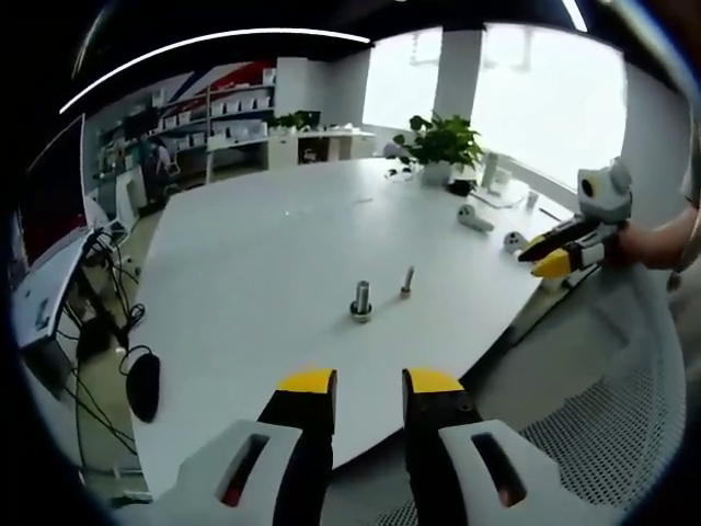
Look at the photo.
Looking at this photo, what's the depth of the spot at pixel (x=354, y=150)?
around 339cm
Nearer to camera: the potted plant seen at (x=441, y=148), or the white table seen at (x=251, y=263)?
the white table
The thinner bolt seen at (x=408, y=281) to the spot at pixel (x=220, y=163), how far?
around 523cm
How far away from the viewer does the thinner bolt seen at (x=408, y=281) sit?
around 42cm
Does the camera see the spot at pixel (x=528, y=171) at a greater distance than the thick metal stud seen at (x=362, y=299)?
yes
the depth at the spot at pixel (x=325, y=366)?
around 30cm
